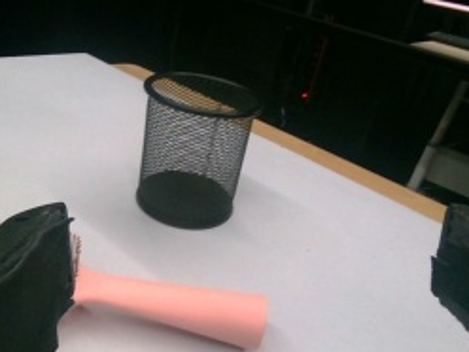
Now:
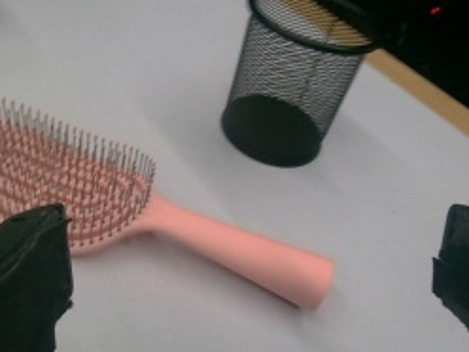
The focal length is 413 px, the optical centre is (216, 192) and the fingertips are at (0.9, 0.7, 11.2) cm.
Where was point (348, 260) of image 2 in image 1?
[279, 300]
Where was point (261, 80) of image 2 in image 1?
[168, 153]
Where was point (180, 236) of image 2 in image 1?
[115, 302]
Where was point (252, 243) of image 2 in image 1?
[187, 294]
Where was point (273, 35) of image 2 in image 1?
[171, 110]
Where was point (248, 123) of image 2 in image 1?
[162, 195]
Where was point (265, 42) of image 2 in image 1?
[166, 119]
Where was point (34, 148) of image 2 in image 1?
out of view
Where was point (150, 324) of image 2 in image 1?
out of view
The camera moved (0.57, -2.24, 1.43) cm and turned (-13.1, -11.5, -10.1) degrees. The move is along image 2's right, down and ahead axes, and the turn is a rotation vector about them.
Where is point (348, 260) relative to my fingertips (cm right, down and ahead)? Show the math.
Match in image 1: (279, 300)
Lens distortion: small
With the camera's turn undone = (279, 300) rotated by (13.1, 11.5, 10.1) degrees = (351, 223)
Disparity in y = 223 - 260 = -37 px
Pixels from centre = 223 - 192 = 31 px
Depth = (focal length × move down - pixels from centre × move ahead) / disparity = (413 × (-2.24) - 31 × 1.43) / (-37) = (-925.12 - 44.33) / (-37) = -969.45 / (-37) = 26.2 cm
Right of the camera = (x - centre x) × depth / focal length = (348 - 216) × 26.2 / 413 = 8.4 cm
Down from the camera = (y - centre y) × depth / focal length = (260 - 192) × 26.2 / 413 = 4.3 cm
From the fingertips = (right, down, depth) - fingertips = (8.4, 4.3, 26.2) - (0.9, 0.7, 11.2) = (7.5, 3.6, 15.0) cm
Is that point where the fingertips would close? no
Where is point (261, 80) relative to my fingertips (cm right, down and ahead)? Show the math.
Match in image 1: (168, 153)
Lens distortion: small
With the camera's turn undone = (168, 153) rotated by (13.1, 11.5, 10.1) degrees = (267, 53)
Disparity in y = 53 - 80 = -27 px
Pixels from centre = 53 - 192 = -139 px
Depth = (focal length × move down - pixels from centre × move ahead) / disparity = (413 × (-2.24) - (-139) × 1.43) / (-27) = (-925.12 - (-198.77)) / (-27) = -726.35 / (-27) = 26.9 cm
Right of the camera = (x - centre x) × depth / focal length = (261 - 216) × 26.9 / 413 = 2.9 cm
Down from the camera = (y - centre y) × depth / focal length = (80 - 192) × 26.9 / 413 = -7.3 cm
From the fingertips = (right, down, depth) - fingertips = (2.9, -7.3, 26.9) - (0.9, 0.7, 11.2) = (2.0, -8.0, 15.7) cm
Is that point where the fingertips would close? no
